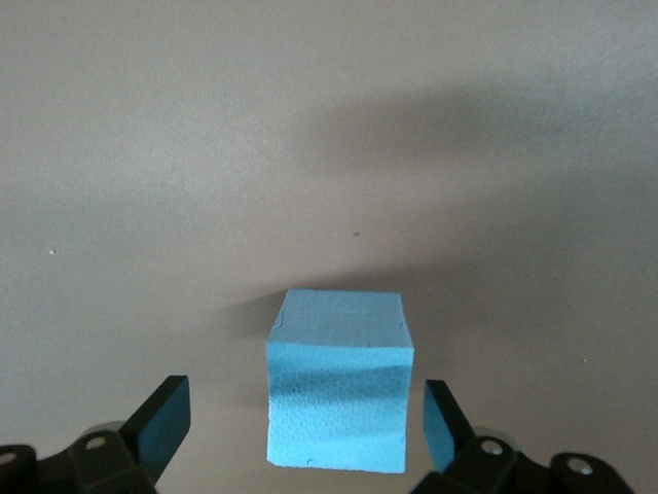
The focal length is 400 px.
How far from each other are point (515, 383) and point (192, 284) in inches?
7.18

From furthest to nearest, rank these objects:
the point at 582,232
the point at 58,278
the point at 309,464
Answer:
the point at 58,278
the point at 582,232
the point at 309,464

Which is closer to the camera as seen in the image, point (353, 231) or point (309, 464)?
point (309, 464)

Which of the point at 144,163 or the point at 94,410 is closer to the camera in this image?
the point at 144,163

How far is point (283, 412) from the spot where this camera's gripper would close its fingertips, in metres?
0.011

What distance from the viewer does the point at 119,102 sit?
0.191m

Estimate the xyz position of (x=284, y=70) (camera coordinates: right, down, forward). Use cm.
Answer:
(-2.2, -8.4, 18.3)

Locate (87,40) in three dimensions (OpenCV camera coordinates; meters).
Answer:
(-0.115, -0.099, 0.185)

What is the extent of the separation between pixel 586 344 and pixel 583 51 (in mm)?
142

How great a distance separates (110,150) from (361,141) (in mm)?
125

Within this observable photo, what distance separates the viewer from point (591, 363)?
210 millimetres

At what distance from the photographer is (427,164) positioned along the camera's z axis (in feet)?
0.623

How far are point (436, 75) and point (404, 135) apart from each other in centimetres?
2.9

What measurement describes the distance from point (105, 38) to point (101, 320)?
14.5cm

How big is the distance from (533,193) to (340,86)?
10.5 centimetres

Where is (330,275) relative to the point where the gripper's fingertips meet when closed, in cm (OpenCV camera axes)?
(0.9, -5.0, 4.2)

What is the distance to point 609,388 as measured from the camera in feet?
0.698

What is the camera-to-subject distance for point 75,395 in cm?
23.4

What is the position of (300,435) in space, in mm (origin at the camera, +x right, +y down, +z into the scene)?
(-13, 74, 159)

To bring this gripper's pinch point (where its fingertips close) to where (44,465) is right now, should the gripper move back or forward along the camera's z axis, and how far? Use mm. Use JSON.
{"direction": "back", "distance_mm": 63}

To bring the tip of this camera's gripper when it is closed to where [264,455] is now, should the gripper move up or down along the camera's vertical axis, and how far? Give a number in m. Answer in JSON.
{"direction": "down", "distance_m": 0.060}

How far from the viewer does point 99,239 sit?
8.23 inches

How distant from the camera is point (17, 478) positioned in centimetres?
9.3

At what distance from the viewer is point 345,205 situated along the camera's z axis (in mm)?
197

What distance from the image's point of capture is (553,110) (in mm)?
181

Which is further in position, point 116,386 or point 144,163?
point 116,386

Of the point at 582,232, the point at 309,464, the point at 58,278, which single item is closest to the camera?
the point at 309,464
